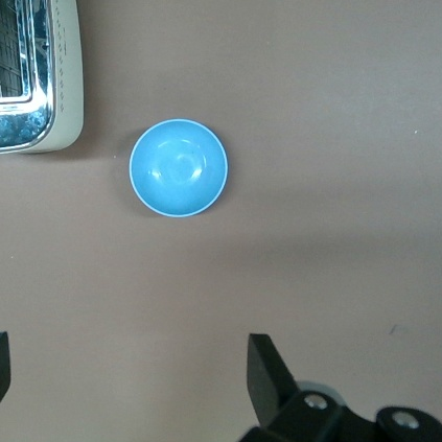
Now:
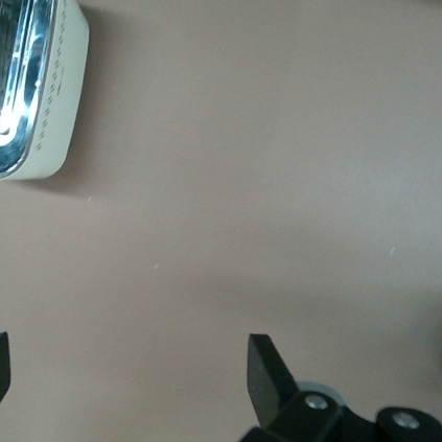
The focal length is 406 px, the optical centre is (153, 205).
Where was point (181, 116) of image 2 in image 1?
[182, 53]
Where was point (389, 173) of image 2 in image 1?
[396, 57]
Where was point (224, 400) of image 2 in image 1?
[288, 313]
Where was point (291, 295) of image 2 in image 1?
[328, 198]
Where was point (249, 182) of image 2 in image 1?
[263, 100]
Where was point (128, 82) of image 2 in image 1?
[123, 33]
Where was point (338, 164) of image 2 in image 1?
[344, 61]
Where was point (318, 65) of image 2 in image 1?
out of view
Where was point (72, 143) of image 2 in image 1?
[85, 107]
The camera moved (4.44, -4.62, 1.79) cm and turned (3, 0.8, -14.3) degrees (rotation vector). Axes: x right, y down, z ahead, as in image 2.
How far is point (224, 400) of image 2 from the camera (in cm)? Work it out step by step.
Same point in image 1: (288, 313)
Lens distortion: small
Without the rotation = (288, 313) rotated by (-3, -0.8, 14.3) degrees = (250, 365)
Disparity in y = 365 - 400 = -35 px
Pixels from centre = 365 - 205 = 160 px
Depth = (focal length × move down - pixels from centre × move ahead) / disparity = (406 × (-4.62) - 160 × 1.79) / (-35) = (-1875.72 - 286.4) / (-35) = -2162.12 / (-35) = 61.8 cm
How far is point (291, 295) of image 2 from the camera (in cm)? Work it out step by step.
Same point in image 1: (328, 198)
Lens distortion: small
Without the rotation = (328, 198) rotated by (-3, -0.8, 14.3) degrees = (316, 262)
Disparity in y = 262 - 295 = -33 px
Pixels from centre = 262 - 205 = 57 px
Depth = (focal length × move down - pixels from centre × move ahead) / disparity = (406 × (-4.62) - 57 × 1.79) / (-33) = (-1875.72 - 102.03) / (-33) = -1977.75 / (-33) = 59.9 cm
